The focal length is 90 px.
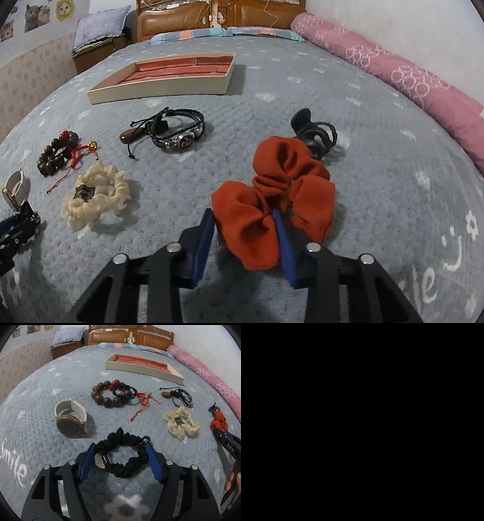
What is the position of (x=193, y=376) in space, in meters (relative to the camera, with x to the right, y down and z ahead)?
(0.617, -0.373, 0.530)

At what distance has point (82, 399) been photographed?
19.3 cm

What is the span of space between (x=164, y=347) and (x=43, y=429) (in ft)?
7.057

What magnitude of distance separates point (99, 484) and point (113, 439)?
0.062m

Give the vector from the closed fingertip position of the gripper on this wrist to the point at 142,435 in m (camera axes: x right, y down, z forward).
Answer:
(0.035, -0.012, 0.015)

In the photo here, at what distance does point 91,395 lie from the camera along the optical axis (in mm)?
195

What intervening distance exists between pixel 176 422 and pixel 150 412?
0.056 meters

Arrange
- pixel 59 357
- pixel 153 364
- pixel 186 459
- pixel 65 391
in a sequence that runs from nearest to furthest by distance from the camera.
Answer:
pixel 186 459 → pixel 65 391 → pixel 153 364 → pixel 59 357

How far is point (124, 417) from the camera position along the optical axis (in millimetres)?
169

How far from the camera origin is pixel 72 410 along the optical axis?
0.169 metres

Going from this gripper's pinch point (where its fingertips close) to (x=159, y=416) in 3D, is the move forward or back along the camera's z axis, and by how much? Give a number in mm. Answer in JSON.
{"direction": "forward", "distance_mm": 48}

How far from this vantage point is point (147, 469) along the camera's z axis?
0.350 feet

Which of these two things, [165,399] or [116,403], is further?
[165,399]

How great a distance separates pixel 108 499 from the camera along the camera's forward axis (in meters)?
0.077

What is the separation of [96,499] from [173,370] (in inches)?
22.26

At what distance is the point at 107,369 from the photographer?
12.80 inches

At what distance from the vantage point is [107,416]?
0.167 meters

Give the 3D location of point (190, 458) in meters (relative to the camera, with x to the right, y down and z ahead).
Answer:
(0.118, 0.064, 0.115)

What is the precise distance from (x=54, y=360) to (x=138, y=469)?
3.324 ft

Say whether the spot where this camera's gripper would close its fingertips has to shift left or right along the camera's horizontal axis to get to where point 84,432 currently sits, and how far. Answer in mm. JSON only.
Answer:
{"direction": "left", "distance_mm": 55}

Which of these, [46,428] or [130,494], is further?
[46,428]

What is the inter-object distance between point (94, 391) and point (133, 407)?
3.65 inches

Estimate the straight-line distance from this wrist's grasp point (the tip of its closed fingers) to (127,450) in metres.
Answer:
0.013

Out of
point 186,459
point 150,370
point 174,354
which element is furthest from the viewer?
point 174,354

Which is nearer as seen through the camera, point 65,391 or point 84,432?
point 84,432

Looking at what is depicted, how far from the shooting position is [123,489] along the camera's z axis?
0.087m

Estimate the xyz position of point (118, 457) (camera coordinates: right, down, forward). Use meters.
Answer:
(-0.002, 0.048, 0.118)
